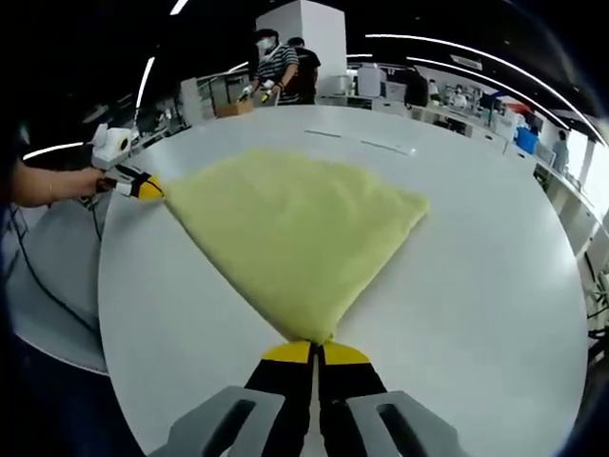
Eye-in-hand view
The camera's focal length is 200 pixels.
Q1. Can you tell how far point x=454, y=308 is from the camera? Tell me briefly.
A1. The camera sees point x=454, y=308 at a depth of 11.8 cm.

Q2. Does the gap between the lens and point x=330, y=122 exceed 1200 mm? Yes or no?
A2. No

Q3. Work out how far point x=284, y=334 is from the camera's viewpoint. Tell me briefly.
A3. Point x=284, y=334 lies at roughly 11.9 cm from the camera.

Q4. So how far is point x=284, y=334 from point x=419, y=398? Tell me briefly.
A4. The actual distance between point x=284, y=334 and point x=419, y=398 is close to 9.6 cm.

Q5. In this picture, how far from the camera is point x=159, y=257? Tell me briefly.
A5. The z-distance from the camera to point x=159, y=257 is 18.1 cm.

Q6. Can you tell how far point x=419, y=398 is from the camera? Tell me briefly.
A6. Point x=419, y=398 lies at roughly 8.2 cm from the camera.

